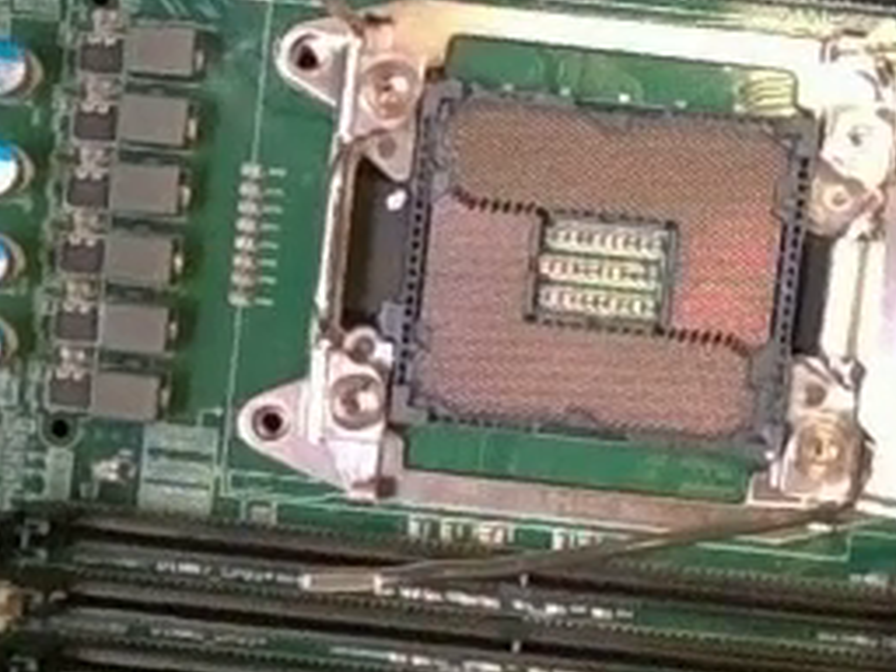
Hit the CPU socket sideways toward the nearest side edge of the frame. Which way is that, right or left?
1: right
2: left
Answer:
1: right
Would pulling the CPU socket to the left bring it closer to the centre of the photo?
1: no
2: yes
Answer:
2: yes
